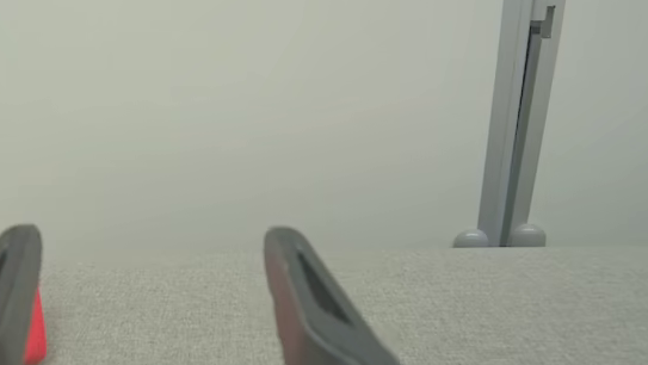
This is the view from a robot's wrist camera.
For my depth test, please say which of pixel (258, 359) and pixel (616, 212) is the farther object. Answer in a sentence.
Pixel (616, 212) is further.
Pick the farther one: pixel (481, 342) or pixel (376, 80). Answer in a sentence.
The more distant is pixel (376, 80).
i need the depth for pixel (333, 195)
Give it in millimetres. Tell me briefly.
Roughly 769 millimeters from the viewpoint.
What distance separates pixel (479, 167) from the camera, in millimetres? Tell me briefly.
Estimated at 772 millimeters.
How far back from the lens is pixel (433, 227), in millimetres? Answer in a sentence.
Pixel (433, 227) sits about 795 millimeters away.
